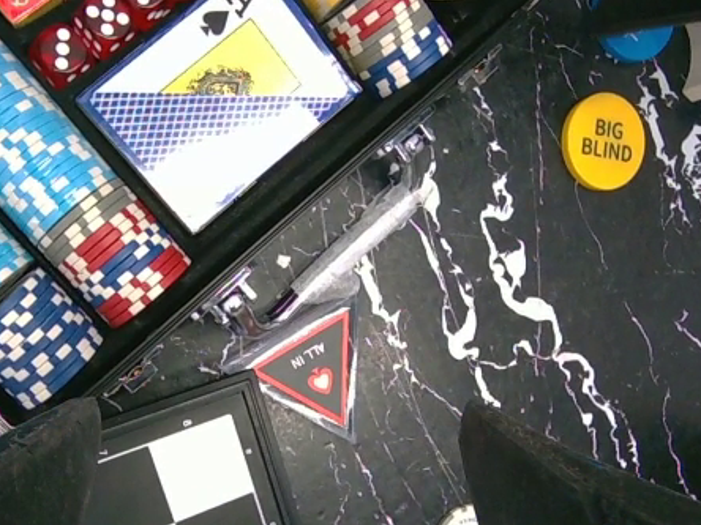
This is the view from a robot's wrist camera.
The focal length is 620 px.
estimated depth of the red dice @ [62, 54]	8.9 in
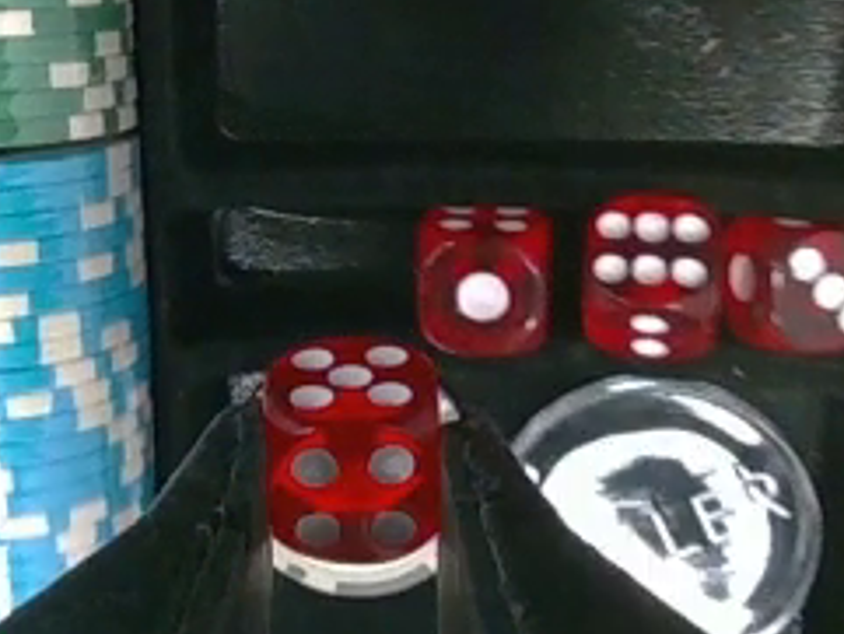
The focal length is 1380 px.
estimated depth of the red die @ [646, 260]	7.1 in
